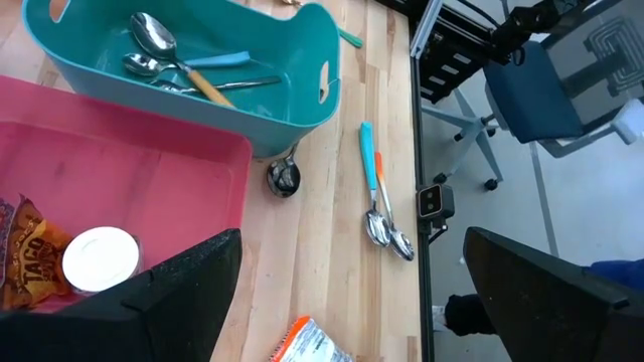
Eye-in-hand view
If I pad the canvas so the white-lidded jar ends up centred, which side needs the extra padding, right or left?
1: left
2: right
1
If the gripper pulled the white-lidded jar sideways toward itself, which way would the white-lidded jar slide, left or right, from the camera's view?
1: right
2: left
1
